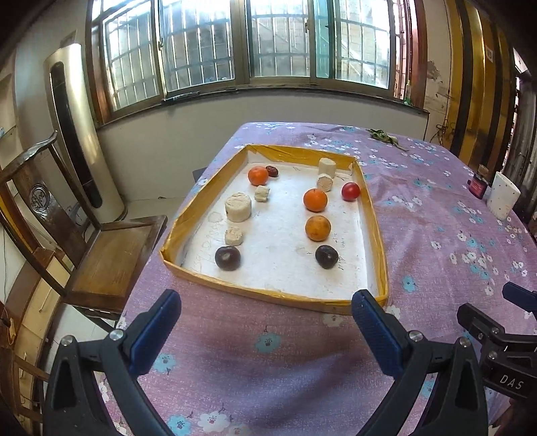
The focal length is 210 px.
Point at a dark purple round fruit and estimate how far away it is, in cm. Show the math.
Location: (227, 257)
Opposite edges: (214, 258), (241, 258)
Size in pixels = 241 − 214 = 27 px
Real size ≈ 2.8 cm
Depth = focal length × real size / size in pixels = 210 × 2.8 / 27 = 21.8 cm
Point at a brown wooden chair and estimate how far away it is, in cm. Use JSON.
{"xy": [111, 248], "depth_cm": 63.4}
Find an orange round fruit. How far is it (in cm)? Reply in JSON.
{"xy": [257, 175], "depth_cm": 33.4}
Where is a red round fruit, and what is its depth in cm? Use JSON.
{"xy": [350, 191], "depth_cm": 30.4}
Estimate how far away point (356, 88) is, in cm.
109.1
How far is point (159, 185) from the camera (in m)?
1.64
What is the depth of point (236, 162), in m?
0.37
